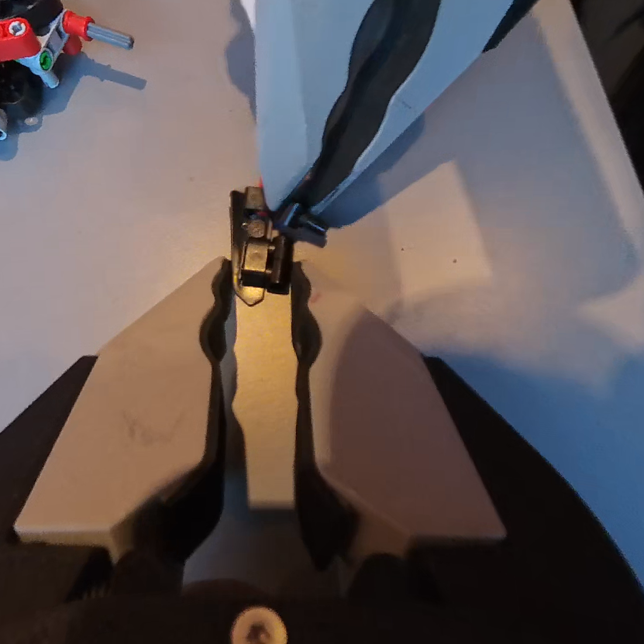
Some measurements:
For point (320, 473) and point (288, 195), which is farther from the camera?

point (288, 195)

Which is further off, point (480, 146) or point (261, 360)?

point (480, 146)

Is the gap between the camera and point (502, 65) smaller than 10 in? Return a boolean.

true

